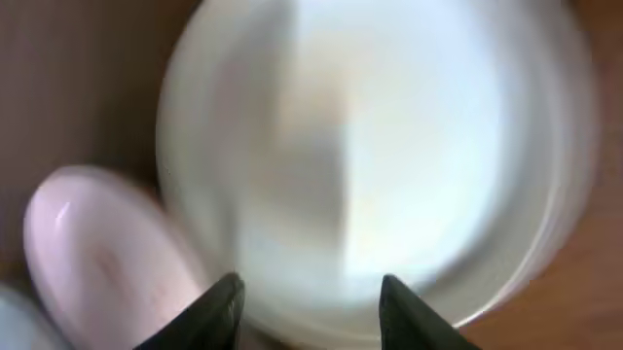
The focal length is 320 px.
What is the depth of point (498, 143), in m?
0.135
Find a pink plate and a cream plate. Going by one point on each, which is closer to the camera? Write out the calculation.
Pink plate: at (84, 247), depth ≈ 26.8 cm
Cream plate: at (390, 155), depth ≈ 15.7 cm
Comparison: 15.7 < 26.8
Closer to the camera: cream plate
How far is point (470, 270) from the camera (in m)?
0.150
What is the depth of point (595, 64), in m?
0.119
